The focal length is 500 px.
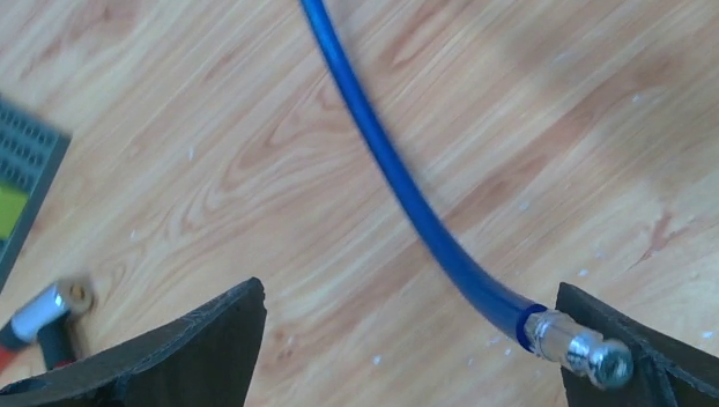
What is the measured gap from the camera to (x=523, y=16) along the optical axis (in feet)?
0.810

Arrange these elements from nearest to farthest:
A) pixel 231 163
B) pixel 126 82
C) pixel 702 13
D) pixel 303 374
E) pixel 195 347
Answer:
pixel 195 347, pixel 702 13, pixel 303 374, pixel 231 163, pixel 126 82

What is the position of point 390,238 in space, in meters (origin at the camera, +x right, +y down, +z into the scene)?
(0.016, 0.018, 0.254)

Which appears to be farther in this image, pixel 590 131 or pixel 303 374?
pixel 303 374

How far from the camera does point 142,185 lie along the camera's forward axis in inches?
13.25

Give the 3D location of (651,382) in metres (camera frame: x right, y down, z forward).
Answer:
(0.053, 0.032, 0.083)

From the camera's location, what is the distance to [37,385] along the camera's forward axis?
0.078 m

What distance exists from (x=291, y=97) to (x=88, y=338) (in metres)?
0.201

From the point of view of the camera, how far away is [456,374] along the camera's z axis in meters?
0.226

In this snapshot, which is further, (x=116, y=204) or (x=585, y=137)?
(x=116, y=204)

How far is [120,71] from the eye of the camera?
1.202ft

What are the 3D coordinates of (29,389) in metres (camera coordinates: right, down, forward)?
(-0.047, 0.027, 0.075)

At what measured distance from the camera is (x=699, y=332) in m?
0.186

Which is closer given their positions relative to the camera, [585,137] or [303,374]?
[585,137]

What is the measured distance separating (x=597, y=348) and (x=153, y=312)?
28.0cm

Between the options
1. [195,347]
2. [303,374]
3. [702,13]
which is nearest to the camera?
[195,347]

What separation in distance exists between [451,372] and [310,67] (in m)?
0.186

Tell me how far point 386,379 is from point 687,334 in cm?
13.6

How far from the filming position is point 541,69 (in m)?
0.237

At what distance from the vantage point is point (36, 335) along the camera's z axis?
32.4cm

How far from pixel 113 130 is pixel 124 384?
31.6cm

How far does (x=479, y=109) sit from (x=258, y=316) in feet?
0.516

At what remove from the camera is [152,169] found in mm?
336
